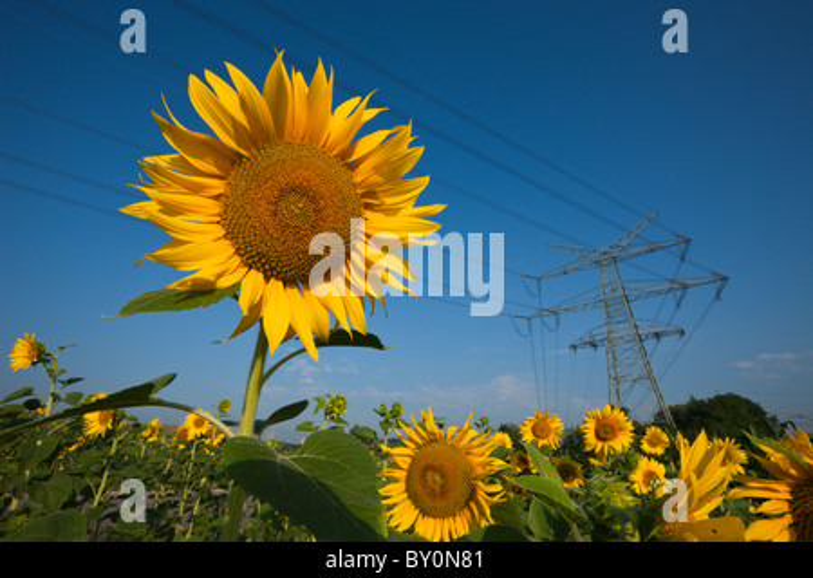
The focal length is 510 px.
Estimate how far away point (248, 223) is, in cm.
45.8
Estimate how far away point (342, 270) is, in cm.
47.7
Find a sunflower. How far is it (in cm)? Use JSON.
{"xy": [284, 201], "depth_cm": 46.8}
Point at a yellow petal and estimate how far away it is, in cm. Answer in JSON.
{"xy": [279, 96], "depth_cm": 45.9}
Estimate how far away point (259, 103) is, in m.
0.46
